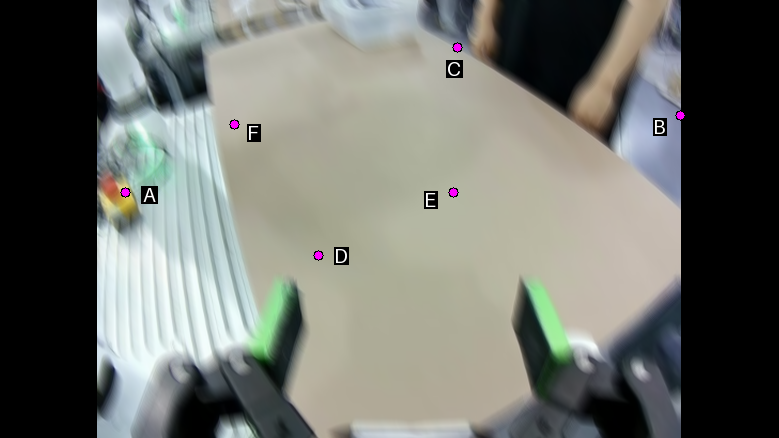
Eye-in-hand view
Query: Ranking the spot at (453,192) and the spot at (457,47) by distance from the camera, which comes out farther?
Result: the spot at (457,47)
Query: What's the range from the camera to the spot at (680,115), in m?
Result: around 2.304 meters
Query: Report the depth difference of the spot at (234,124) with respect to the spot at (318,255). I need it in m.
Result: around 0.226 meters
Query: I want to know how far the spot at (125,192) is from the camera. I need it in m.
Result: around 0.706 meters
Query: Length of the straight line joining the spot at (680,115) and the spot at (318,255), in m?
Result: around 3.093 meters
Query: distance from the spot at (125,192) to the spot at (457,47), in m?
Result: around 0.849 meters
